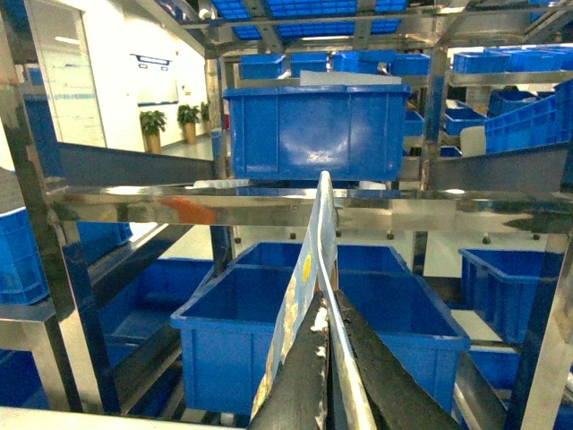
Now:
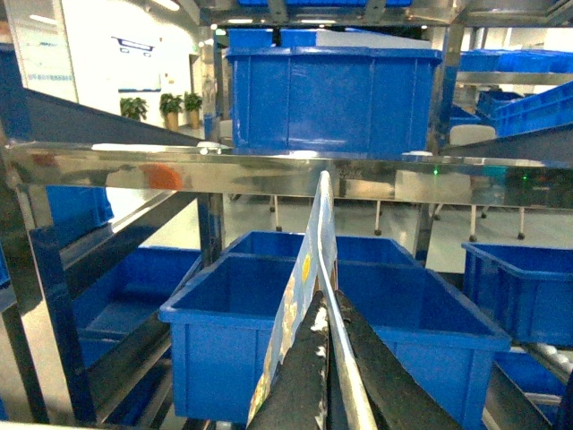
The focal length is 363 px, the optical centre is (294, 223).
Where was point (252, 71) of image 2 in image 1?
[246, 108]
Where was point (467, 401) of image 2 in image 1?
[436, 394]
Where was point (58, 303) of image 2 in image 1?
[88, 313]
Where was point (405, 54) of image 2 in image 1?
[377, 89]
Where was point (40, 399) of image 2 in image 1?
[75, 393]
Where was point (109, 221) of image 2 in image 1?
[129, 240]
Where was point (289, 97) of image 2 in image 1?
[279, 129]
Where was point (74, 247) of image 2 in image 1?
[100, 264]
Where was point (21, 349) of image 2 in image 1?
[59, 352]
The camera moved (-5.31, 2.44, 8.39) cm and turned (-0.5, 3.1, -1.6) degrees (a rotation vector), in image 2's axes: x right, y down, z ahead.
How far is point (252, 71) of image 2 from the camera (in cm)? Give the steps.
In image 1: (246, 108)
Lens distortion: small
Without the rotation = (246, 108) rotated by (0.5, -3.1, 1.6) degrees = (229, 102)
Parallax in y = 102 - 71 = 31 px
Pixels from centre = 102 - 223 = -121 px
Depth = (focal length × move down - pixels from centre × move ahead) / parallax = (363 × 2.44 - (-121) × 8.39) / 31 = (885.72 - (-1015.19)) / 31 = 1900.91 / 31 = 61.3 cm
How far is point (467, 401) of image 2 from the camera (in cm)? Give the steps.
In image 1: (436, 394)
Lens distortion: small
Without the rotation = (436, 394) rotated by (0.5, -3.1, 1.6) degrees = (409, 390)
Parallax in x = 409 - 467 = -58 px
Pixels from centre = 409 - 294 = 115 px
Depth = (focal length × move right - pixels from centre × move ahead) / parallax = (363 × (-5.31) - 115 × 8.39) / (-58) = (-1927.53 - 964.85) / (-58) = -2892.38 / (-58) = 49.9 cm
